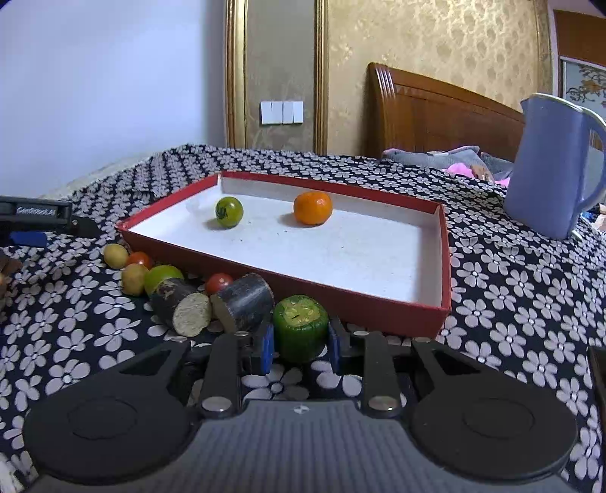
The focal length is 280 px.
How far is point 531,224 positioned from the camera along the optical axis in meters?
0.35

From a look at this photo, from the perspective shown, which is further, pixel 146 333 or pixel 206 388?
pixel 146 333

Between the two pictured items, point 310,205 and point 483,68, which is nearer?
point 310,205

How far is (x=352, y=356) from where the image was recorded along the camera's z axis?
9.2cm

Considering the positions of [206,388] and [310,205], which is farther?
[310,205]

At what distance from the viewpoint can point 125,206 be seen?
40.5 cm

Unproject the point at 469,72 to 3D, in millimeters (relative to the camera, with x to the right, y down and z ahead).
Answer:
(1047, -1111, 1250)

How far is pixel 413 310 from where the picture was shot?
0.17m

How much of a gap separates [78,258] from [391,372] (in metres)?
0.33

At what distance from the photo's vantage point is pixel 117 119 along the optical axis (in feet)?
2.65

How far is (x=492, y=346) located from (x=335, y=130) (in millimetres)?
1161

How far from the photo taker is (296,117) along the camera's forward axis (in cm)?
103.5

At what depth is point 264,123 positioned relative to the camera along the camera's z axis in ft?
3.29

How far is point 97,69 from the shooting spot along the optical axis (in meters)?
0.67

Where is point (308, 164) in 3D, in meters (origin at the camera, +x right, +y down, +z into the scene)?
(0.019, -0.189, 0.593)

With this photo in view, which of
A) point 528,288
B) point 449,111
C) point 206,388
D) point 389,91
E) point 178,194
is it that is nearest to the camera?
point 206,388

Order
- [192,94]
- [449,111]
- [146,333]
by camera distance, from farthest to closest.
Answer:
[449,111], [192,94], [146,333]

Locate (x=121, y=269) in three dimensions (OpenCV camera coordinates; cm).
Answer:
(-18.4, 1.7, 25.1)

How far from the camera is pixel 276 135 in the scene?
104.9 centimetres

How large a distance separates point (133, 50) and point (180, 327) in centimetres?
110.7

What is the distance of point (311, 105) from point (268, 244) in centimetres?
95.4

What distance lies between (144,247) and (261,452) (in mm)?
259

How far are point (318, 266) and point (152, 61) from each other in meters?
1.06
